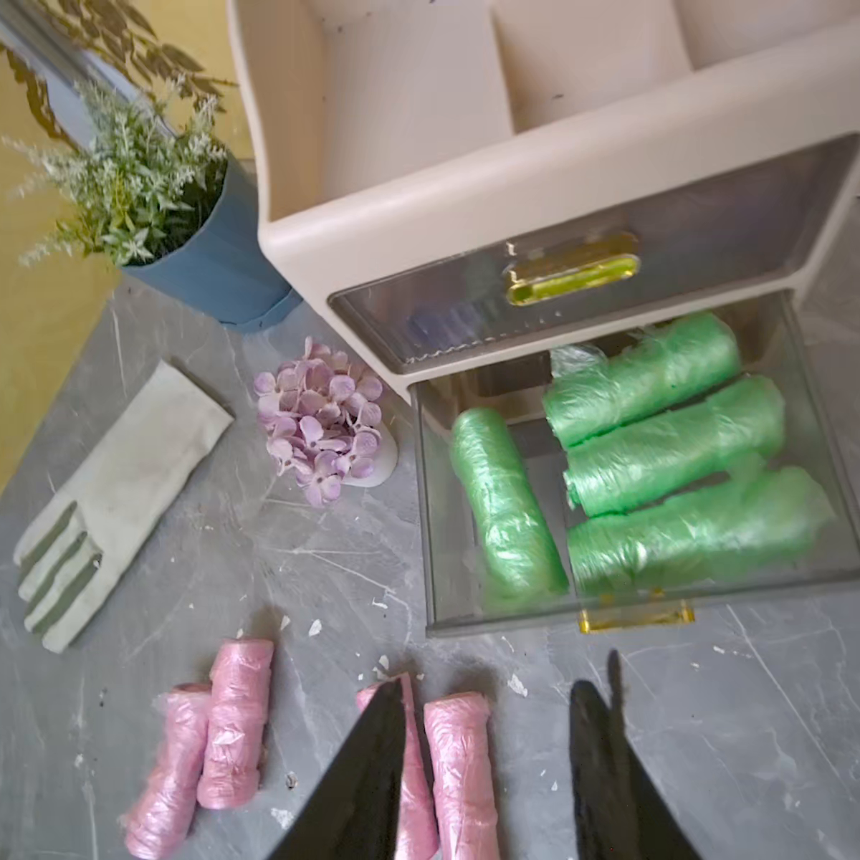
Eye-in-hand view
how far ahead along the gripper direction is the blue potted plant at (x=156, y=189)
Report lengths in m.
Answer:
0.329m
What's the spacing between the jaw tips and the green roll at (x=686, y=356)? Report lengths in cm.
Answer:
20.2cm
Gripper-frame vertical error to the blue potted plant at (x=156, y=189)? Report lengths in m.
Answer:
up 0.079m
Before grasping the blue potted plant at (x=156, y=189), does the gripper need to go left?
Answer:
yes
